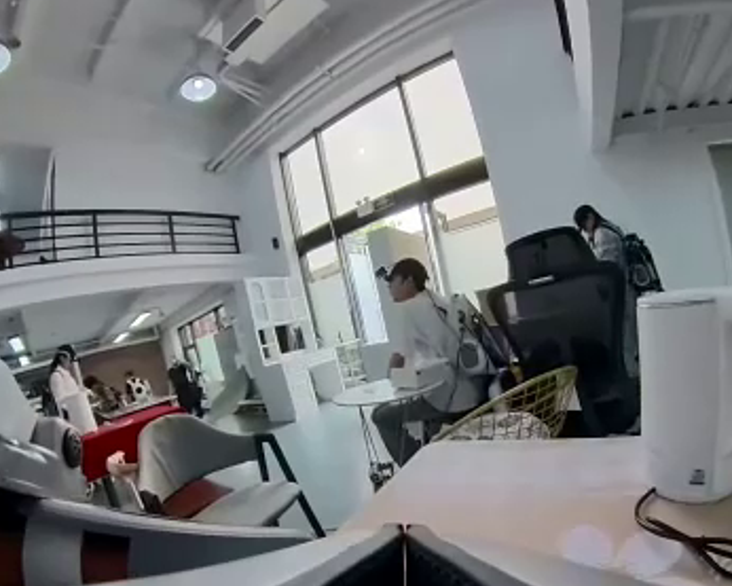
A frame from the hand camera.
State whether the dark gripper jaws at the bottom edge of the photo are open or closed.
They look closed.
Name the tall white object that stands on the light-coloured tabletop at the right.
A white cylinder-like device.
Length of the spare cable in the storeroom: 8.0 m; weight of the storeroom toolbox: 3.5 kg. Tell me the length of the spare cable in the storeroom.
The spare cable in the storeroom is 8.0 m long.
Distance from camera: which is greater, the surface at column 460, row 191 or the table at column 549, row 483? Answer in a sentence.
Of the surface at column 460, row 191 and the table at column 549, row 483, the one with the larger depth is the surface at column 460, row 191.
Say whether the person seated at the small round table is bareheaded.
No, they're wearing a cap.
